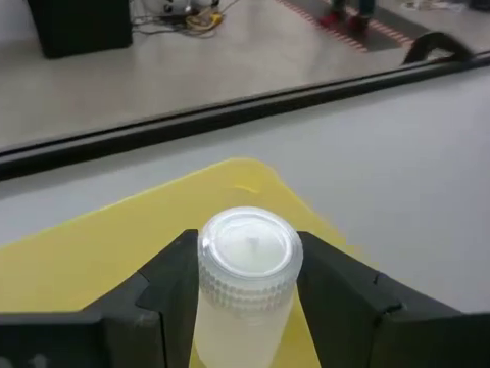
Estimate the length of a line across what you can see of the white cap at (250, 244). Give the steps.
Actual size ~ 3.2 cm
Endpoints: (250, 207), (250, 311)
Size in pixels = 311 - 207 = 104 px
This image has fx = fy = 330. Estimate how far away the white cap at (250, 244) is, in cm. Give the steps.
Depth = focal length * actual size / size in pixels = 330 * 3.2 / 104 = 10.2 cm
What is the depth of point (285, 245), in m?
0.10
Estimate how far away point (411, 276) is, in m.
0.22
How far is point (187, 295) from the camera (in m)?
0.08
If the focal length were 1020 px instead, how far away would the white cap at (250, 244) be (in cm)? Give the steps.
Depth = focal length * actual size / size in pixels = 1020 * 3.2 / 104 = 31.4 cm
